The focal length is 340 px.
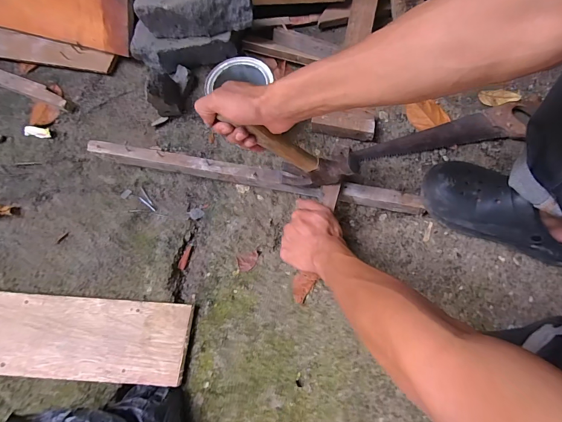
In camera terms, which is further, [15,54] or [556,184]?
[15,54]

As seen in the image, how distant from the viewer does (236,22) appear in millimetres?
617

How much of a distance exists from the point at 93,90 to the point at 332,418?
0.729m

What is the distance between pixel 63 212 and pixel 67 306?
171mm

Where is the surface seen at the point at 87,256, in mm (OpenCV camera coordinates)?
(-319, 72, 622)

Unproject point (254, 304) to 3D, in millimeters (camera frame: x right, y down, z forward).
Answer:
(-37, 145, 560)

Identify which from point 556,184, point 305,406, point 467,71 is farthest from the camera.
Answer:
point 305,406

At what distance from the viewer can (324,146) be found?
632 millimetres

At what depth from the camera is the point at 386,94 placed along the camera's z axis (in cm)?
29.8

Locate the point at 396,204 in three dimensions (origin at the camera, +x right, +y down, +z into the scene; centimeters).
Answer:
(19.9, -1.3, 55.7)

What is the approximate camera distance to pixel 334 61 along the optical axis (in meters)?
0.315

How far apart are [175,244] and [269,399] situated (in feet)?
0.938

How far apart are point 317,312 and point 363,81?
37.0cm

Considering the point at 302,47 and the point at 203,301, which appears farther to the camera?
the point at 302,47

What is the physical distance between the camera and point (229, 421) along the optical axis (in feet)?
1.699

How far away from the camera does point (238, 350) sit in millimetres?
543

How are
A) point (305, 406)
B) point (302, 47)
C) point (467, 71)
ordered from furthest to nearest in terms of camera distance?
point (302, 47)
point (305, 406)
point (467, 71)

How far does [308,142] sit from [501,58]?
0.420 meters

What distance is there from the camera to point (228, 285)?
22.53 inches

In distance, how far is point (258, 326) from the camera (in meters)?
0.548

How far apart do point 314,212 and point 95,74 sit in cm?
55.9

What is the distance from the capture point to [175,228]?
621mm
